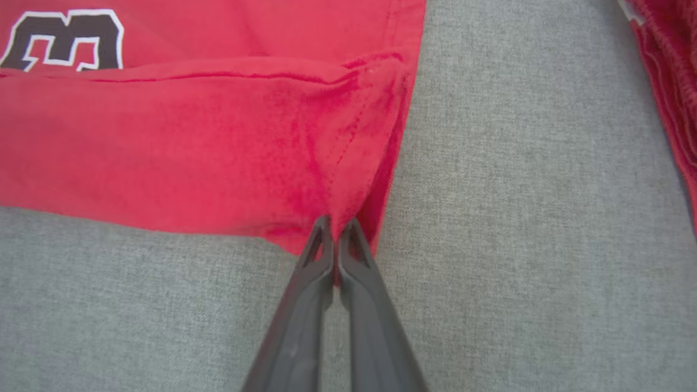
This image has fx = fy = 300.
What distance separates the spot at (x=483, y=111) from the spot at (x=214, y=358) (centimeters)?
about 15.2 centimeters
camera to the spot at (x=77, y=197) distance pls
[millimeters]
about 125 millimeters
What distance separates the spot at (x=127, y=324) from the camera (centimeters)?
about 11.8 centimeters
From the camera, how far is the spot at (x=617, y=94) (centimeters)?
about 13.1 centimeters
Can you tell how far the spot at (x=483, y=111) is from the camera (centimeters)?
about 12.9 centimeters
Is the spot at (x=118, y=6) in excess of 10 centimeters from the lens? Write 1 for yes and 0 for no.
1
